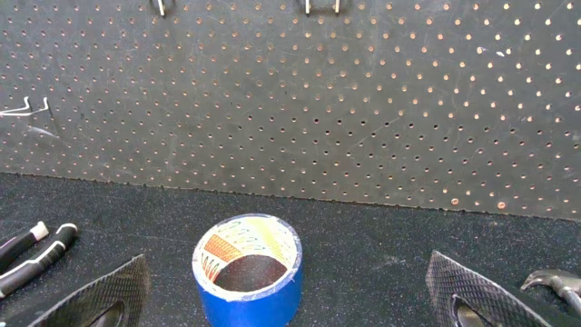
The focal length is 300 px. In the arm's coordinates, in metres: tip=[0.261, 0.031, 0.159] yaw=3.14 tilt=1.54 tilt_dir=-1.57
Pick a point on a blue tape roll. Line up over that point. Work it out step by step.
Blue tape roll: at (247, 267)
Where the gripper would land: below the image
Offset right in the image ~ -0.044 m
Offset up in the image ~ 0.130 m
Image right, in the arm's axes = (cos(yaw), sin(yaw)) = (cos(3.14), sin(3.14)) = (-1.000, 0.002)
Image up, in the arm's axes = (-sin(yaw), cos(yaw)) = (-0.002, -1.000)
Move = offset right * image right + offset up * image up = -0.044 * (-1.000, 0.002) + 0.130 * (-0.002, -1.000) = (0.044, -0.130) m
New position = tip + move = (0.261, 0.031) + (0.044, -0.130) = (0.305, -0.099) m
Length of the move = sqrt(0.044**2 + (-0.130)**2) = 0.137 m
Lined up to begin with (within 0.02 m)? 0.137 >= 0.02, so no
